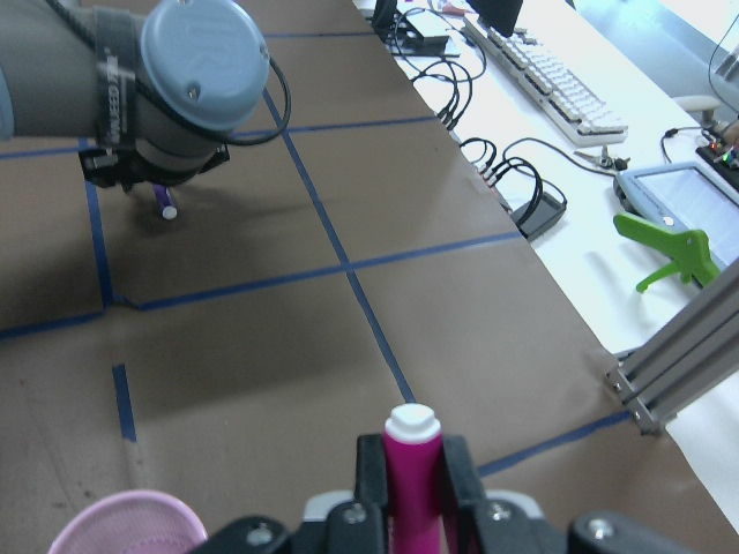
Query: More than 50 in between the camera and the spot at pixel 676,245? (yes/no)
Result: no
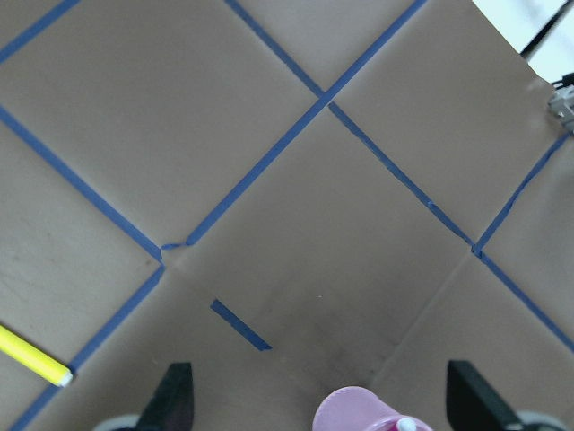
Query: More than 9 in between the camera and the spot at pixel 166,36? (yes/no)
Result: yes
